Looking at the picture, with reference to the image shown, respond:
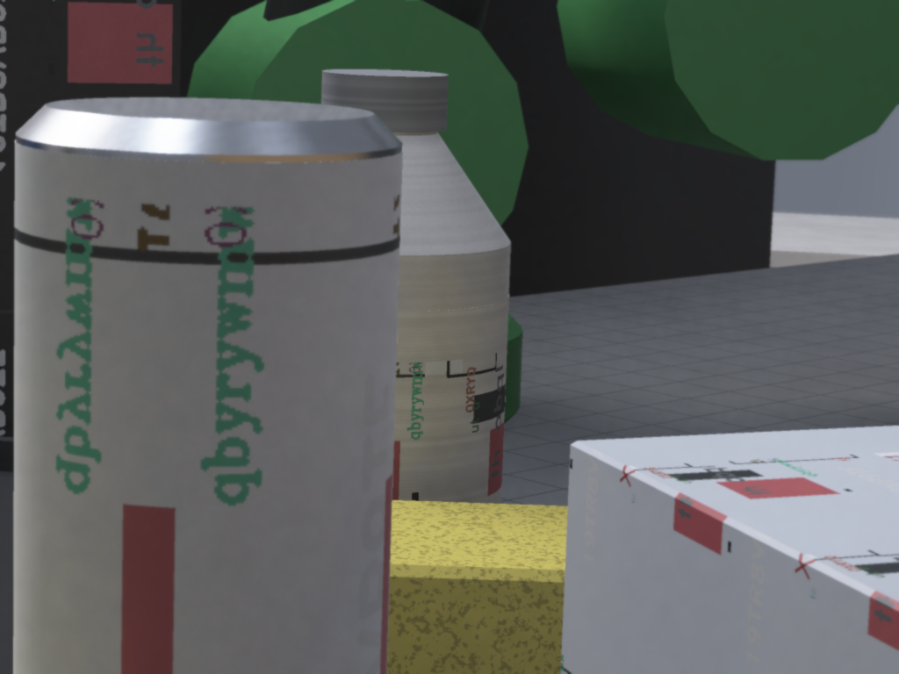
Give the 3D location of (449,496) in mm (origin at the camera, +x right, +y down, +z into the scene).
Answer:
(0, 37, 539)

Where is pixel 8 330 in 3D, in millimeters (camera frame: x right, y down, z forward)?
(-133, -2, 696)

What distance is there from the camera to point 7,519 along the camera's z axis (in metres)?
0.62

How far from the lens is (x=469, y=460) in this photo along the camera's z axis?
21.30 inches

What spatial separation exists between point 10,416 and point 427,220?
0.22 m

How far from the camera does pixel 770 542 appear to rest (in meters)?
0.32

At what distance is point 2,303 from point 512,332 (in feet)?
0.59

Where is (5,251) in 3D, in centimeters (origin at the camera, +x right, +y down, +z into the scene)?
(-13.3, -2.6, 69.2)

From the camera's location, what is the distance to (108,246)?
0.29 m

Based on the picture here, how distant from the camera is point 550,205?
140.2 cm

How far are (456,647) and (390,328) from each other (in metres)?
0.15

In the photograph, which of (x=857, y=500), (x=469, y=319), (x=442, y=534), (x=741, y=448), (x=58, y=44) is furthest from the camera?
(x=58, y=44)

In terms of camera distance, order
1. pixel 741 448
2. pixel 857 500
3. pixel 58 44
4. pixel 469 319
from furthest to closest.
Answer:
pixel 58 44 → pixel 469 319 → pixel 741 448 → pixel 857 500

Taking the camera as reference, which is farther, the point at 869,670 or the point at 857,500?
the point at 857,500

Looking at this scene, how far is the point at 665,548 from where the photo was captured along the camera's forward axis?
1.158 feet

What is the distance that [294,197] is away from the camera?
0.30m

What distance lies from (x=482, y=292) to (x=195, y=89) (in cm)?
30.1

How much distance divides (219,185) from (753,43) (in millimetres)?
483

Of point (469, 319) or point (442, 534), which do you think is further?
point (469, 319)

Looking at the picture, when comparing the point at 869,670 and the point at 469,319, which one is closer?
the point at 869,670

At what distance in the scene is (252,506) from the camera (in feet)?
0.99

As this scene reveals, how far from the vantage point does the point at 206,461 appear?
0.30 meters
